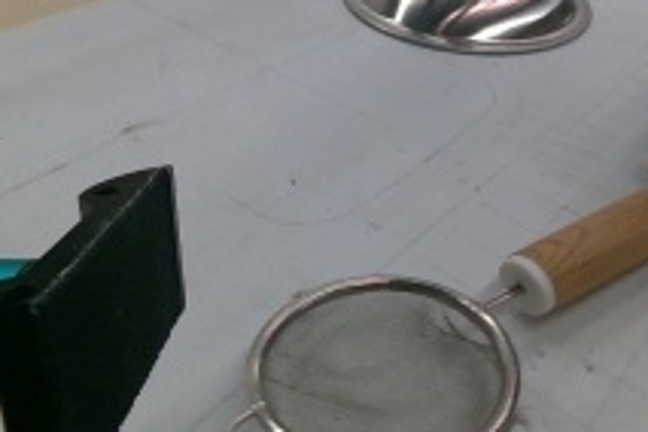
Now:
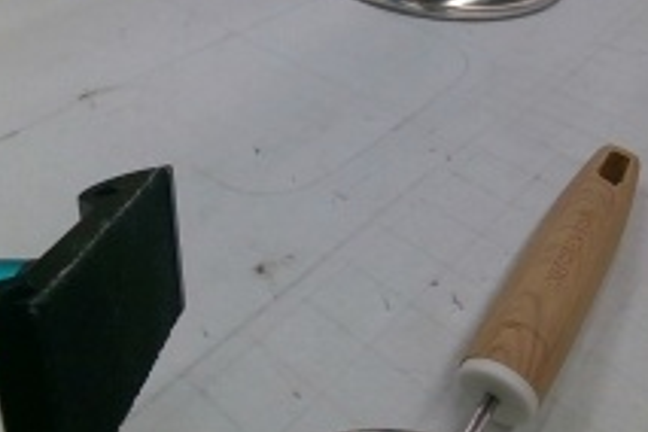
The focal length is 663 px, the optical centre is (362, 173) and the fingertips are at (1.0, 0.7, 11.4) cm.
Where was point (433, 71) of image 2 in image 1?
[461, 104]
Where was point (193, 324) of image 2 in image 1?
[235, 347]
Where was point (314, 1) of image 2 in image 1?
[345, 36]
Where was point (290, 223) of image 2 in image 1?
[327, 252]
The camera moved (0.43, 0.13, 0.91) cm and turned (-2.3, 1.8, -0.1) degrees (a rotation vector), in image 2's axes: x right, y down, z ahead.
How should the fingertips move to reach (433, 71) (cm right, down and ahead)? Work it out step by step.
Match in image 1: (461, 104)
Lens distortion: small
Without the rotation = (461, 104) rotated by (2.3, -1.8, 0.1) degrees = (440, 77)
Disparity in x = 440 - 433 = 7 px, too small to triangulate
Depth ~ 29.7 cm
Right of the camera = (x - centre x) * depth / focal length = (433 - 362) * 29.7 / 663 = 3.2 cm
Down from the camera = (y - centre y) * depth / focal length = (71 - 173) * 29.7 / 663 = -4.6 cm
From the fingertips = (right, down, depth) - fingertips = (3.2, -4.6, 29.7) - (1.0, 0.7, 11.4) = (2.2, -5.3, 18.3) cm
Is that point where the fingertips would close? no
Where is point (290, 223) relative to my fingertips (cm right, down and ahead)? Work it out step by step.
Match in image 1: (327, 252)
Lens distortion: small
Without the rotation = (327, 252) rotated by (2.3, -1.8, 0.1) degrees = (306, 225)
Disparity in x = 306 - 290 = 16 px
Pixels from centre = 306 - 362 = -56 px
Depth = (focal length * move right - pixels from centre * move ahead) / disparity = (663 * 0.43 - (-56) * 0.91) / 16 = (285.09 - (-50.96)) / 16 = 336.05 / 16 = 21.0 cm
Right of the camera = (x - centre x) * depth / focal length = (290 - 362) * 21.0 / 663 = -2.3 cm
Down from the camera = (y - centre y) * depth / focal length = (223 - 173) * 21.0 / 663 = 1.6 cm
From the fingertips = (right, down, depth) - fingertips = (-2.3, 1.6, 21.0) - (1.0, 0.7, 11.4) = (-3.3, 0.9, 9.6) cm
Is that point where the fingertips would close? no
